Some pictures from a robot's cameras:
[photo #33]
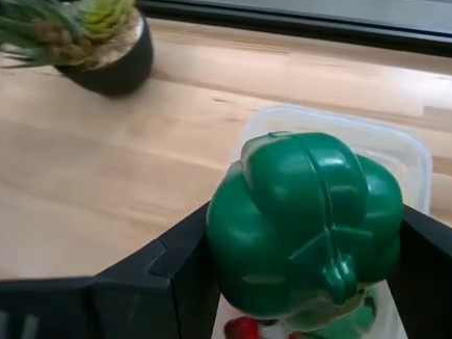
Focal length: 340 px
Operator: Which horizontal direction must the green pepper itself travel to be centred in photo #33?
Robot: left
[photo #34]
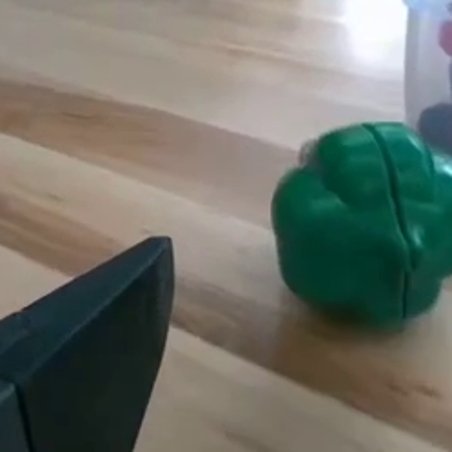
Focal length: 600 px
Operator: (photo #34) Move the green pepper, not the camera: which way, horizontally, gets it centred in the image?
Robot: left
